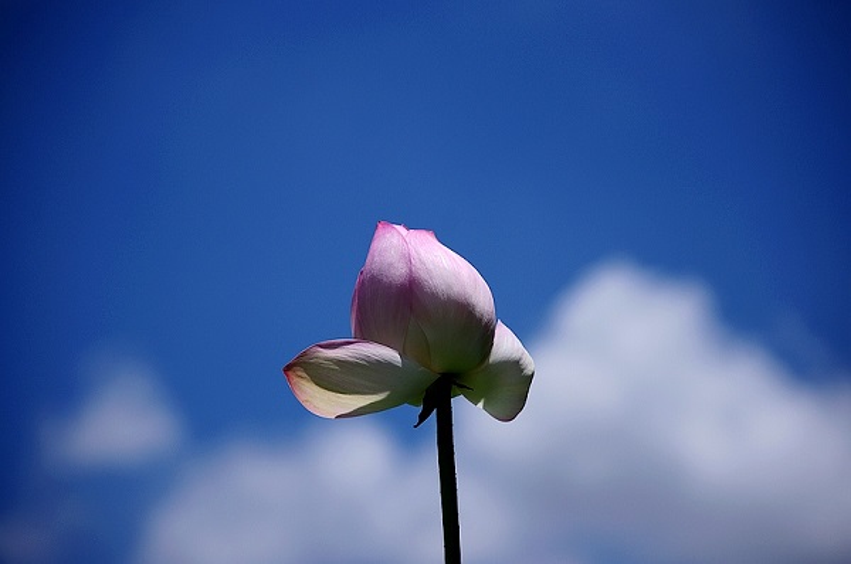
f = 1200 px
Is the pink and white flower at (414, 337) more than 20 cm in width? Nope
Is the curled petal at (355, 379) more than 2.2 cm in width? Yep
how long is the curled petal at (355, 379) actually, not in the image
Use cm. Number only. 9.7
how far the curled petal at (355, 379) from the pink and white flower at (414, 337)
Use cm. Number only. 4.7
